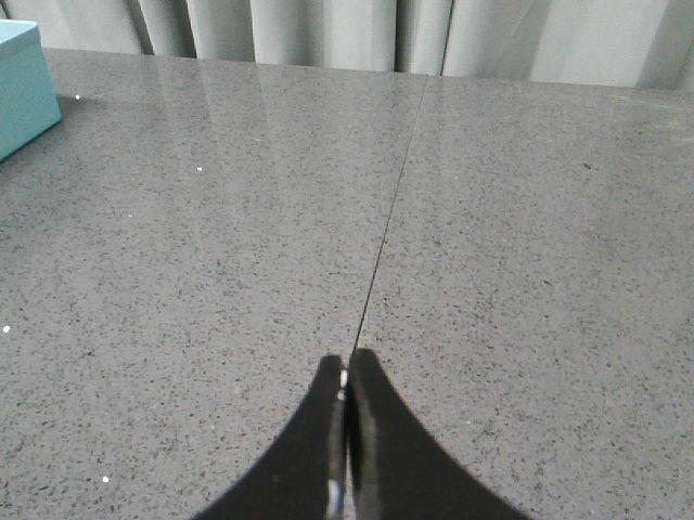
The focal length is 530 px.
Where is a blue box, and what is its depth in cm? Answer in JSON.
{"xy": [29, 111], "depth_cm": 54.6}
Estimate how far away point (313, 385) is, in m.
0.097
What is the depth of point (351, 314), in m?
0.362
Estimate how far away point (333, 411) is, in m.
0.088
